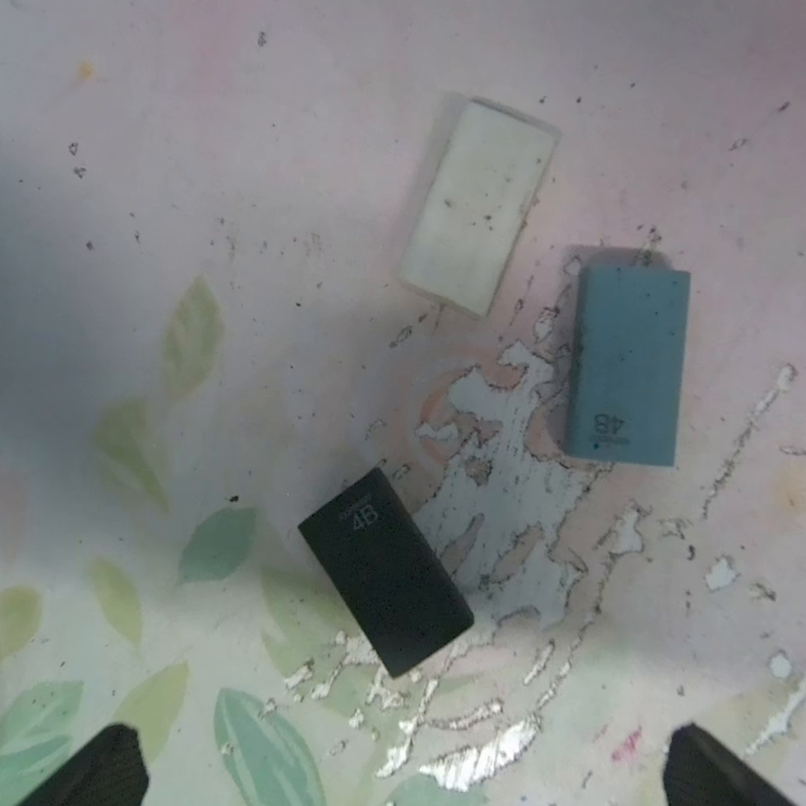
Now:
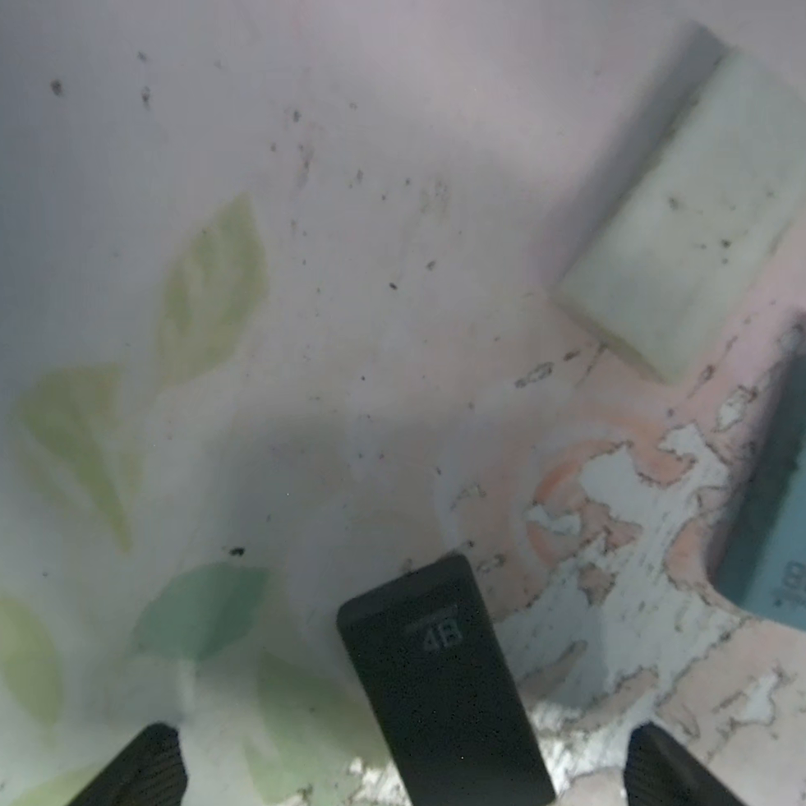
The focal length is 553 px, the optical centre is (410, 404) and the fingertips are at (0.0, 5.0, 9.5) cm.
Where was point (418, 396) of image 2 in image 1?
[329, 369]
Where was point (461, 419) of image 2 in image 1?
[359, 377]
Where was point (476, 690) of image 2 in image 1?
[397, 552]
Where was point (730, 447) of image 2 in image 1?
[550, 351]
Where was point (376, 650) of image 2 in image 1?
[324, 537]
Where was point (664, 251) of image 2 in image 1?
[449, 234]
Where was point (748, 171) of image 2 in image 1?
[490, 170]
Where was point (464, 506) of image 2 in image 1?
[374, 435]
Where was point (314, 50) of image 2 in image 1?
[225, 181]
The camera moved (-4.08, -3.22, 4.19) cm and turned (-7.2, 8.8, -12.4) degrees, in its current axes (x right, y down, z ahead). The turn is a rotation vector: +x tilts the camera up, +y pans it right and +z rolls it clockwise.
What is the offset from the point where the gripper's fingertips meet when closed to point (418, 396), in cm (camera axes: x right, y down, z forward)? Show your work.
Match in image 1: (329, 369)
Lens distortion: small
Corrected for the turn = (329, 369) rotated by (7.2, -8.8, 12.4) degrees = (256, 269)
Parallax in x = 256 - 418 = -162 px
Pixels from centre = 256 - 410 = -154 px
Depth = (focal length * move right - pixels from centre * move ahead) / parallax = (553 * (-4.08) - (-154) * 4.19) / (-162) = (-2256.24 - (-645.26)) / (-162) = -1610.98 / (-162) = 9.9 cm
Right of the camera = (x - centre x) * depth / focal length = (418 - 410) * 9.9 / 553 = 0.1 cm
Down from the camera = (y - centre y) * depth / focal length = (396 - 404) * 9.9 / 553 = -0.1 cm
Offset = (right, down, depth) - fingertips = (0.1, -0.1, 9.9) - (0.0, 5.0, 9.5) = (0.1, -5.1, 0.4) cm
Would the fingertips close on that exact spot? no
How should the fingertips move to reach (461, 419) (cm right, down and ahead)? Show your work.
Match in image 1: (359, 377)
Lens distortion: small
Corrected for the turn = (359, 377) rotated by (7.2, -8.8, 12.4) degrees = (286, 285)
Parallax in x = 286 - 461 = -175 px
Pixels from centre = 286 - 410 = -124 px
Depth = (focal length * move right - pixels from centre * move ahead) / parallax = (553 * (-4.08) - (-124) * 4.19) / (-175) = (-2256.24 - (-519.56)) / (-175) = -1736.68 / (-175) = 9.9 cm
Right of the camera = (x - centre x) * depth / focal length = (461 - 410) * 9.9 / 553 = 0.9 cm
Down from the camera = (y - centre y) * depth / focal length = (419 - 404) * 9.9 / 553 = 0.3 cm
Offset = (right, down, depth) - fingertips = (0.9, 0.3, 9.9) - (0.0, 5.0, 9.5) = (0.9, -4.7, 0.4) cm
Would the fingertips close on that exact spot? no
